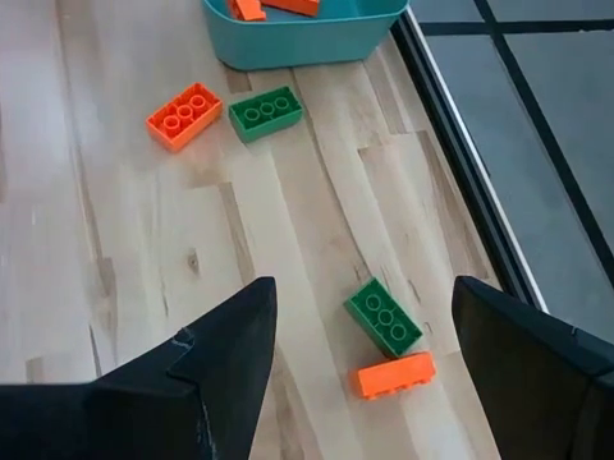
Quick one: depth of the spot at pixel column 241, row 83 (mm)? 429
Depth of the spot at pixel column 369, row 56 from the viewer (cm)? 47.2
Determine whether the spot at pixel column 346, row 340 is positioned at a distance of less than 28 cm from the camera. No
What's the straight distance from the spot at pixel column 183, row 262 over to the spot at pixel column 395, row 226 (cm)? 19.8
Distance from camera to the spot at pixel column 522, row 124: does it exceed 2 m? No
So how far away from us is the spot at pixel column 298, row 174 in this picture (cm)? 40.4
